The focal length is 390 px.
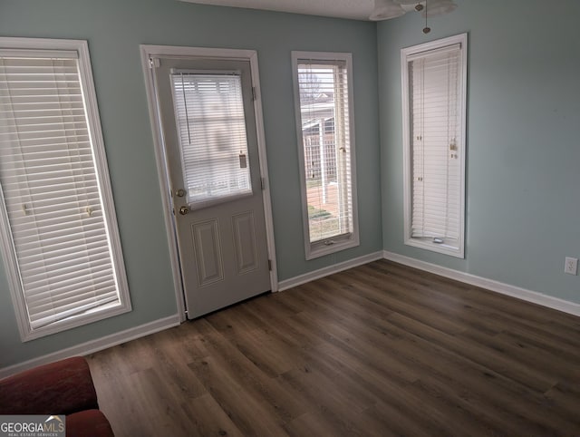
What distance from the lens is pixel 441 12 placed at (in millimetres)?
1937

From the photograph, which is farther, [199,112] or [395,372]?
[199,112]

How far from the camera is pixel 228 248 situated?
3467 mm

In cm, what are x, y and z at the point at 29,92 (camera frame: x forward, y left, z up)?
(254, 169, 82)

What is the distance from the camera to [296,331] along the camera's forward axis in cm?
307

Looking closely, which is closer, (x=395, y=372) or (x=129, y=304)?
(x=395, y=372)

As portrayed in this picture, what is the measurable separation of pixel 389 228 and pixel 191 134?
2.44m

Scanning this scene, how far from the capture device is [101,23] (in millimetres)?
2717

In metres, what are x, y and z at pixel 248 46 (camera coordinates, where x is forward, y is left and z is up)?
(3.35, 0.35, 1.47)

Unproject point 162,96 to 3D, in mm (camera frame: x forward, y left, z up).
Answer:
(2982, 968, 927)

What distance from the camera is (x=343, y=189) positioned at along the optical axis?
4203mm

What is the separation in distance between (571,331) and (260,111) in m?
2.93

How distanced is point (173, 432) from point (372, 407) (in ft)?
3.57

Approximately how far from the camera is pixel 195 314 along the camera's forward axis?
3346 millimetres

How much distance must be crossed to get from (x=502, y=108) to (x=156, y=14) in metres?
2.77

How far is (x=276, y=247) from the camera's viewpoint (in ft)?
12.4

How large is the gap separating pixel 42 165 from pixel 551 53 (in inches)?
143

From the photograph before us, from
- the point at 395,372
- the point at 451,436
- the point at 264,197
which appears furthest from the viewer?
the point at 264,197

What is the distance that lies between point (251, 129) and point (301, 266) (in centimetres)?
145

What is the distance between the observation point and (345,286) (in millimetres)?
3852

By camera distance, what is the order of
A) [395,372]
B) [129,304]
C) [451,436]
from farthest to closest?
1. [129,304]
2. [395,372]
3. [451,436]

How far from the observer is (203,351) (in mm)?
2881
